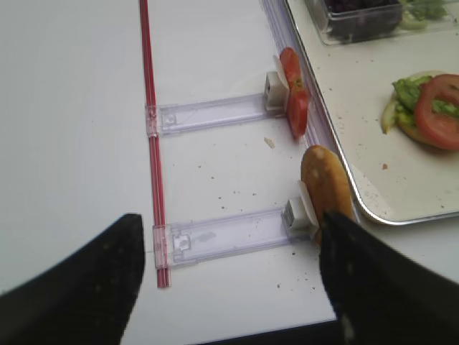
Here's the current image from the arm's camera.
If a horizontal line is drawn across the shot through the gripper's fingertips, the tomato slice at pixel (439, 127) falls above it.
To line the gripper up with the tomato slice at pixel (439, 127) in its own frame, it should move 21 centimeters to the right and 3 centimeters down.
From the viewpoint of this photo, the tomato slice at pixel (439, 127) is 35 centimeters away.
